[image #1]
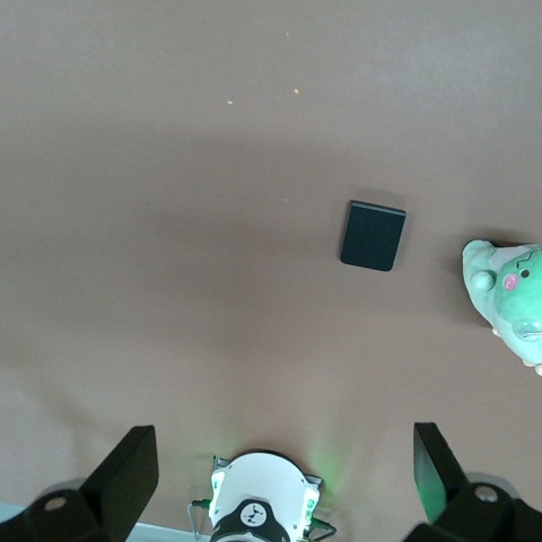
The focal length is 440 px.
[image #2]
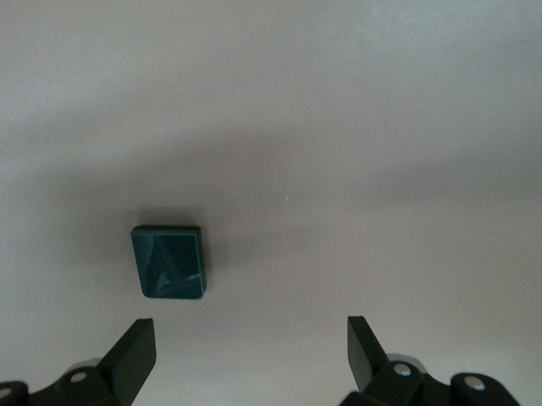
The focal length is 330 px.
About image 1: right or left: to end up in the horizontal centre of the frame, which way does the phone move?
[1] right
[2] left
2
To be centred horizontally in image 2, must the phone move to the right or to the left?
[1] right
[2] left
1
